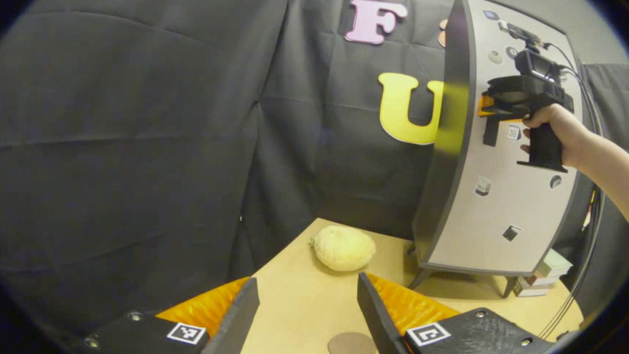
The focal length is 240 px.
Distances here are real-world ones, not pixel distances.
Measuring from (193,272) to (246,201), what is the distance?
486 millimetres

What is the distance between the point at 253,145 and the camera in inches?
40.89

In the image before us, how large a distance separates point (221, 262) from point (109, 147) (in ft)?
2.567

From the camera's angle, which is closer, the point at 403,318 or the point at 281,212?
the point at 403,318

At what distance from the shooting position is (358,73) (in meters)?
0.916

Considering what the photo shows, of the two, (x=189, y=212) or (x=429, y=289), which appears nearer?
(x=429, y=289)

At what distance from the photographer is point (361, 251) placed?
0.664 m

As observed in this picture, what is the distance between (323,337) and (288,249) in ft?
1.308

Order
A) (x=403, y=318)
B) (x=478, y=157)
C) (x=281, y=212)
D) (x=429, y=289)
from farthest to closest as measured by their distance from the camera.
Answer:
(x=281, y=212) → (x=429, y=289) → (x=478, y=157) → (x=403, y=318)

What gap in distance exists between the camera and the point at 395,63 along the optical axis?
0.870m

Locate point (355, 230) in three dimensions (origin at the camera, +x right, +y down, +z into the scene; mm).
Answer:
(137, 203, 741)

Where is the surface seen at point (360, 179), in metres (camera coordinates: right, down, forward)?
(0.198, 0.012, 0.989)

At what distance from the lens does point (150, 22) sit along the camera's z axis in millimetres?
408

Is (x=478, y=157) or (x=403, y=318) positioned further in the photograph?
(x=478, y=157)

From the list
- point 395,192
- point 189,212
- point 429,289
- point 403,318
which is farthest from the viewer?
point 395,192

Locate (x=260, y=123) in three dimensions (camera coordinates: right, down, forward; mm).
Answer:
(-253, -286, 1043)

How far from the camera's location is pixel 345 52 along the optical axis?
916 mm

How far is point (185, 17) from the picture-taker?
51.0 centimetres

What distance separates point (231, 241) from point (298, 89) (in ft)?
2.861

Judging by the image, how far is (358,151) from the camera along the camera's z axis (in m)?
0.963

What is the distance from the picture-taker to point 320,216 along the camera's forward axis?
3.597ft

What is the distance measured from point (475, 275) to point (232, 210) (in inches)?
42.30

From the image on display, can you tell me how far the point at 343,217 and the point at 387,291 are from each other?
948 millimetres
